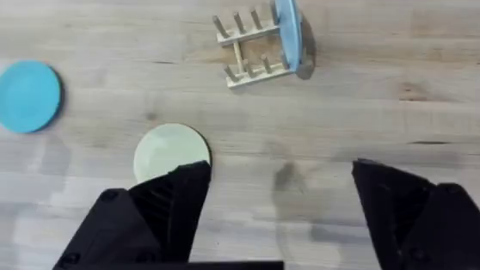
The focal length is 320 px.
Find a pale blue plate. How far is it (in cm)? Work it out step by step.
Location: (29, 82)
Opposite edges: (30, 61), (30, 131)
Apparent size = 131 − 61 = 70 px
True size ≈ 11.2 cm
Depth = focal length × true size ÷ apparent size = 320 × 11.2 ÷ 70 = 51.2 cm
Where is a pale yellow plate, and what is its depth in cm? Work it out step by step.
Location: (173, 146)
Opposite edges: (134, 158), (203, 139)
Apparent size = √((203 − 134)² + (158 − 139)²) = 72 px
True size ≈ 10.9 cm
Depth = focal length × true size ÷ apparent size = 320 × 10.9 ÷ 72 = 48.4 cm
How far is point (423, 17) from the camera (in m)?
0.449
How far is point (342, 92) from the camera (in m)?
0.451
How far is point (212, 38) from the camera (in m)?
0.477
